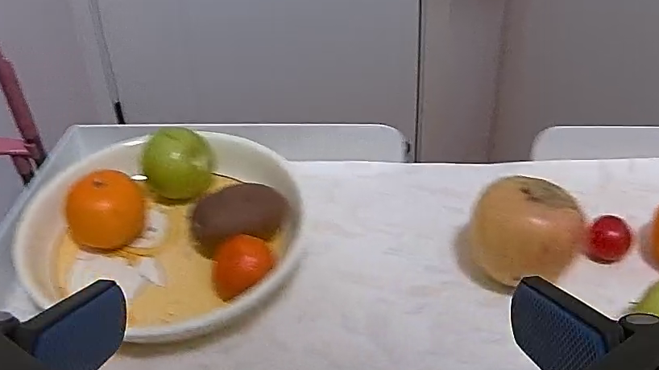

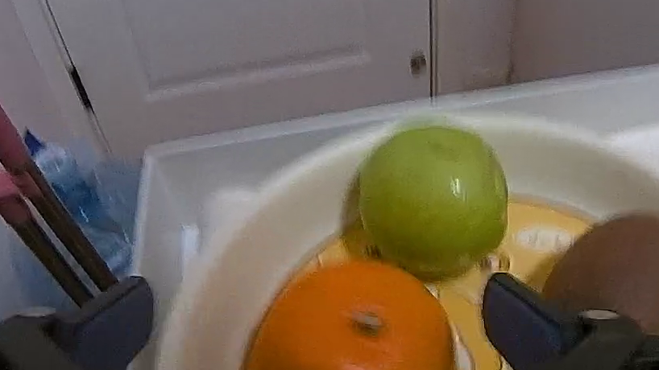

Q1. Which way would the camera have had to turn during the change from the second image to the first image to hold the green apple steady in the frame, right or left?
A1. left

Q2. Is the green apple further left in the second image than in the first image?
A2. no

